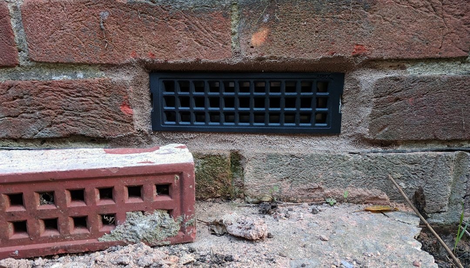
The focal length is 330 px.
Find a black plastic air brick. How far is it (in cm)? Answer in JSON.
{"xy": [247, 102], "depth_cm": 37.9}
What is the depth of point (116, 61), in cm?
35.1
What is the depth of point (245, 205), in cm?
37.7
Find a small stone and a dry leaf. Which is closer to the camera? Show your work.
Small stone: pixel (249, 228), depth ≈ 31.1 cm
Dry leaf: pixel (380, 208), depth ≈ 36.6 cm
Comparison: 31.1 < 36.6
Answer: small stone
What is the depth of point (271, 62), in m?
0.351
